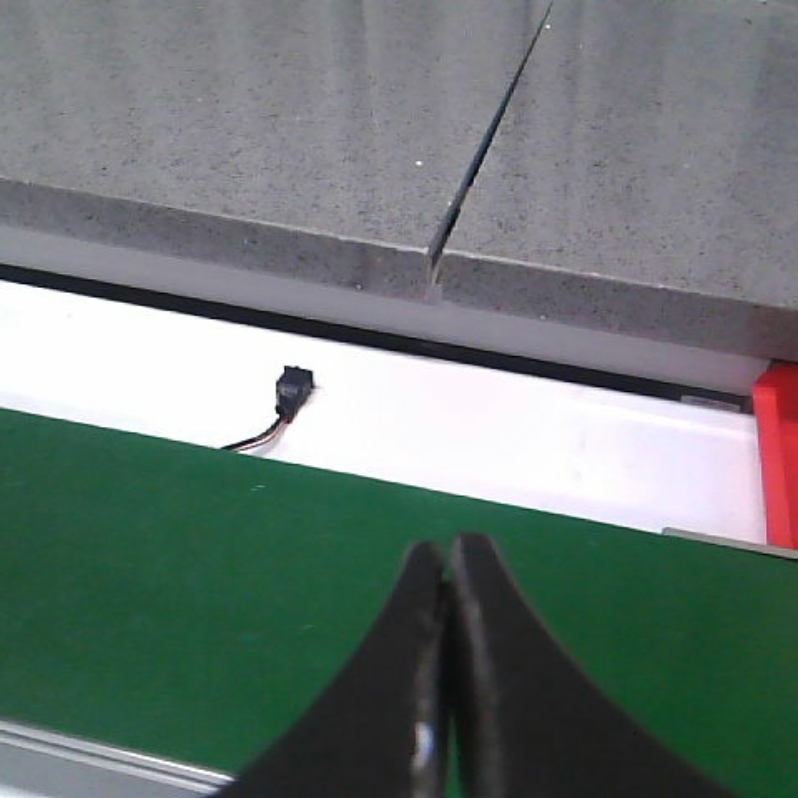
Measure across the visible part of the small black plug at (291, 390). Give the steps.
True size ~ 3.6 cm
Opposite edges: (278, 415), (304, 369)
Size in the image = sqrt((304 - 278)**2 + (415 - 369)**2) = 53 px
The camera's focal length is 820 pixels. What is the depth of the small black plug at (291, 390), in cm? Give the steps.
Depth = focal length * true size / size in the image = 820 * 3.6 / 53 = 55.7 cm
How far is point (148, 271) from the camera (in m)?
0.592
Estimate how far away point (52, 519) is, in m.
0.376
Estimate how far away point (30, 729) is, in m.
0.307
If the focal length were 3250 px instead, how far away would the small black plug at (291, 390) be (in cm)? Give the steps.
Depth = focal length * true size / size in the image = 3250 * 3.6 / 53 = 220.8 cm
